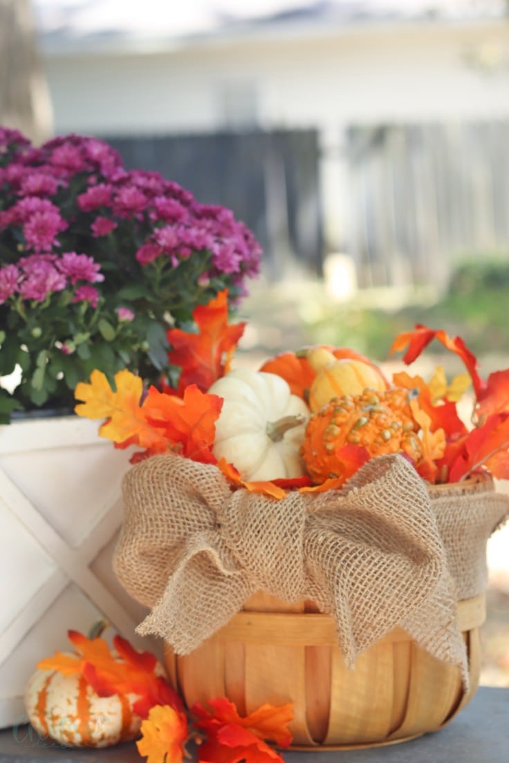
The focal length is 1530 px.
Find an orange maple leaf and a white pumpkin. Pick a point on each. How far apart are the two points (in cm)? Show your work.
Orange maple leaf: pixel (115, 672), depth: about 125.9 cm
White pumpkin: pixel (78, 712), depth: about 123.3 cm
Offset in the image plane: about 3.9 cm
Depth offset = 125.9 - 123.3 = 2.6 cm
Distance = sqrt(offset in the image plane^2 + depth offset^2) = sqrt(3.9^2 + 2.6^2) = 4.7 cm
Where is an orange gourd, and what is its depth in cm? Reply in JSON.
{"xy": [359, 428], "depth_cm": 120.0}
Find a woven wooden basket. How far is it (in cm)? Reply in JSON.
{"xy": [323, 675], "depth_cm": 119.0}
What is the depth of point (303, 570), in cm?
114.5
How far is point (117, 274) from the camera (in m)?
1.405
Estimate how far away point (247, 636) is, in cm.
119.4
